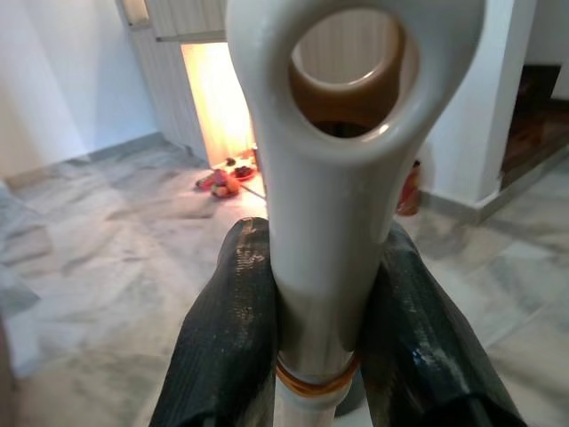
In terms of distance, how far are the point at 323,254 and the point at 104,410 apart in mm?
1095

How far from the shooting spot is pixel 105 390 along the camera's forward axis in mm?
958

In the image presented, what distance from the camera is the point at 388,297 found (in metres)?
0.07

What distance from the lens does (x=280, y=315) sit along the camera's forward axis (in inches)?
2.91

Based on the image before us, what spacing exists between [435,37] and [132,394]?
1.10m

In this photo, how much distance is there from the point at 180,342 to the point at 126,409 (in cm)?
104.8

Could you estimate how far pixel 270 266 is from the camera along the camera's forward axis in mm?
70

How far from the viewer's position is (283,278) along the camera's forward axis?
67 mm

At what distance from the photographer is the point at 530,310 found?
1007 mm

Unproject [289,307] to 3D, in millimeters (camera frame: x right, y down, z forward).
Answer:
(0, 19, 71)

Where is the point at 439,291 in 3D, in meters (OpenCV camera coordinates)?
(0.029, 0.015, 0.068)

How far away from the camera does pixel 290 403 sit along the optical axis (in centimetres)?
9.6

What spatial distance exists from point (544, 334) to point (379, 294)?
1.14 meters

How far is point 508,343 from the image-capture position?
0.94m

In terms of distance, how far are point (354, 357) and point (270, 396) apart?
0.03m

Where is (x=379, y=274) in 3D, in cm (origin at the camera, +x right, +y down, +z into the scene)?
(1.8, 1.2, 7.1)

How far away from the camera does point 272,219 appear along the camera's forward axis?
6.1cm

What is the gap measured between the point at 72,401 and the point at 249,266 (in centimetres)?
114.2
